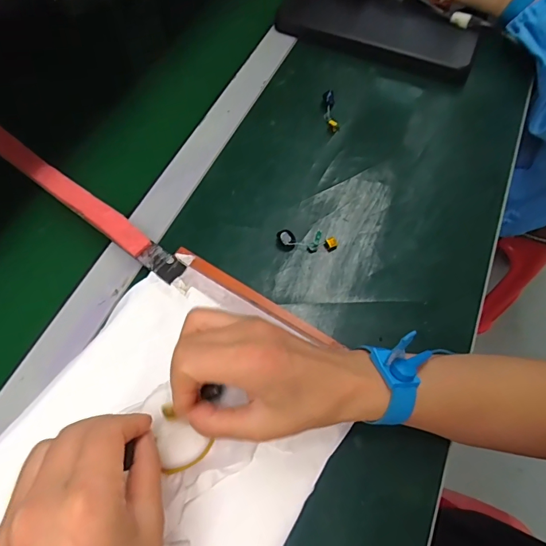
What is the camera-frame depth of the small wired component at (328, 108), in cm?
47.4
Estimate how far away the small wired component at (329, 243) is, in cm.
39.5
